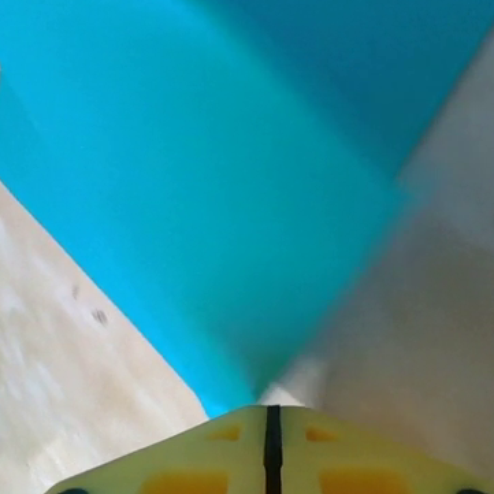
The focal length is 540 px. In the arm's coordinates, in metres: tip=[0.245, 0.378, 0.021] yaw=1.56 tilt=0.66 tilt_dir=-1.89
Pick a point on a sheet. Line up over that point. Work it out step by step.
Sheet: pixel (245, 100)
Spot straight below the gripper: (309, 404)
Offset right in the picture: about -0.010 m
Offset up in the picture: about 0.056 m
Picture right, in the arm's axes = (cos(yaw), sin(yaw)) = (cos(1.56), sin(1.56)) = (0.011, 1.000)
Picture up, in the arm's axes = (-sin(yaw), cos(yaw)) = (-1.000, 0.011)
Move = offset right * picture right + offset up * picture up = -0.010 * (0.011, 1.000) + 0.056 * (-1.000, 0.011) = (-0.056, -0.009) m
Goal = tip + move = (0.245, 0.378) + (-0.056, -0.009) = (0.189, 0.369) m
Length of the move = sqrt((-0.056)^2 + (-0.009)^2) = 0.057 m
Lined up before the move (within 0.02 m)? 0.057 >= 0.02, so no
